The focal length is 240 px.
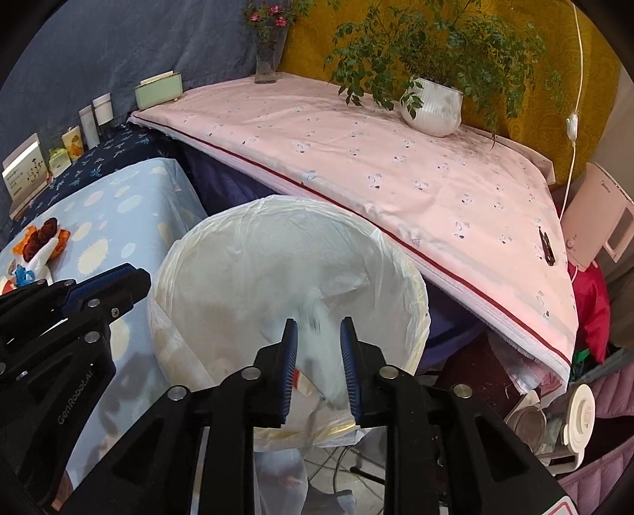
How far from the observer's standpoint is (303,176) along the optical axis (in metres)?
0.290

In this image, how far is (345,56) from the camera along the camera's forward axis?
38.3 cm

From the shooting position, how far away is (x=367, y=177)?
0.300m

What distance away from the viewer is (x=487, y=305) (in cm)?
20.2

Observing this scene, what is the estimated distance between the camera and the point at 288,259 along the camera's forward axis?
336 mm

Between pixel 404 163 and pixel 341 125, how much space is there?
17.6 cm

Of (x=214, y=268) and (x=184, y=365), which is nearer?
(x=184, y=365)

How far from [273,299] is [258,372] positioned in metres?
0.304

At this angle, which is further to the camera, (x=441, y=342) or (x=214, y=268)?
(x=441, y=342)

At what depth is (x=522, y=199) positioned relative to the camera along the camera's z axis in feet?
1.165

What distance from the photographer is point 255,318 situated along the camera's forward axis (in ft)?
1.197

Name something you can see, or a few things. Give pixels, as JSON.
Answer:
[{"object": "clear plastic bag", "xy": [277, 254]}]

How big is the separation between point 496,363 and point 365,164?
0.364 meters

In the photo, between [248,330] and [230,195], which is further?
[230,195]

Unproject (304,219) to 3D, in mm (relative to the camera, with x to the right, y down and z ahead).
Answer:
(-18, -56, 291)

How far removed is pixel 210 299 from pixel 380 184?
0.254m

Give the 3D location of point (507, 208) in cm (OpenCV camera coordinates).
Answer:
(31.8, -9.6, 31.5)

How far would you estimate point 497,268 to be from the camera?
0.710ft
